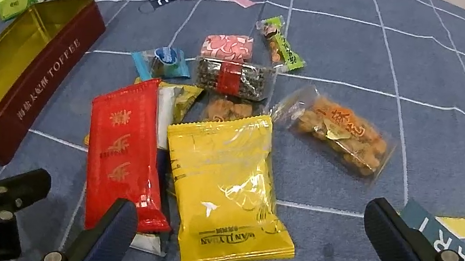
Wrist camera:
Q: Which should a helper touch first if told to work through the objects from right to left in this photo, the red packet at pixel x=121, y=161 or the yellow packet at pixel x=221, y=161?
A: the yellow packet
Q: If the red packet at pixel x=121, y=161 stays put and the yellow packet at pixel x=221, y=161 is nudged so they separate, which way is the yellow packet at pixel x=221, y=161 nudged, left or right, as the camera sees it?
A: right
